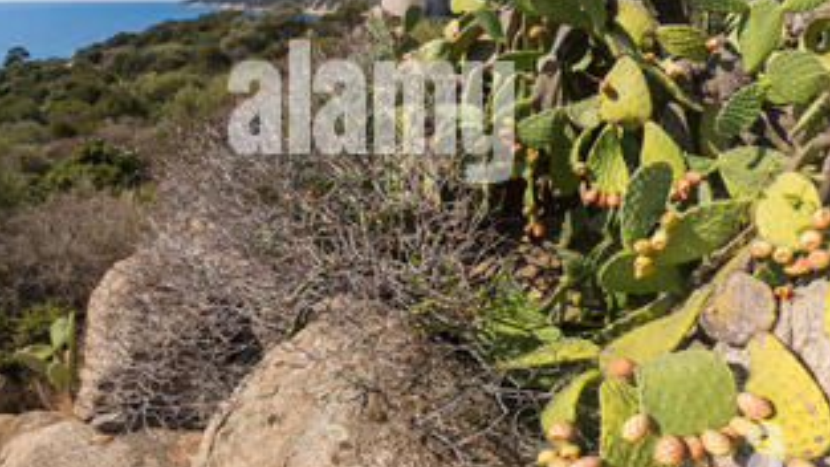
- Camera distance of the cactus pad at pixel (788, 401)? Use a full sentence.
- From the lens, the cactus pad at pixel (788, 401) is about 157cm away.
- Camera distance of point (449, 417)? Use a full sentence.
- From the lens, point (449, 417) is about 204cm away.
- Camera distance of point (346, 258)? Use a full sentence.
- From the lens, point (346, 258) is about 235cm away.
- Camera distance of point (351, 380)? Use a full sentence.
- From the lens, point (351, 380) is about 206cm away.
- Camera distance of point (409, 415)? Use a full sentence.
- From the lens, point (409, 415) is about 203cm away.
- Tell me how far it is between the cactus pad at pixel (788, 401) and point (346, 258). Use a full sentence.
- The cactus pad at pixel (788, 401) and point (346, 258) sit about 137cm from each other.
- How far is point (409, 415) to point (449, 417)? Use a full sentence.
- In the real scene, point (409, 415) and point (449, 417) are separated by 13cm, point to point.
